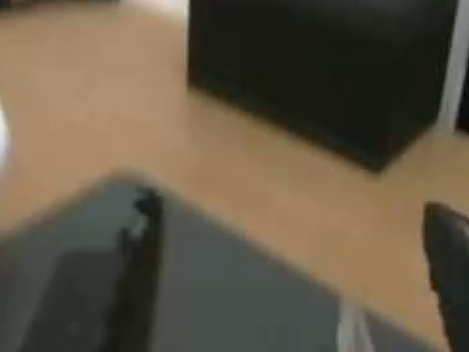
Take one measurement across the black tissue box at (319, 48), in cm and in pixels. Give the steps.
Physical span ≈ 22.6 cm
Edges: (189, 8), (443, 87)
Span in the image = sqrt((443 - 189)^2 + (87 - 8)^2) = 266 px
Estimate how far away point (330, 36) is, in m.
0.498
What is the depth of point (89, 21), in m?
0.674
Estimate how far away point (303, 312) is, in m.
0.354
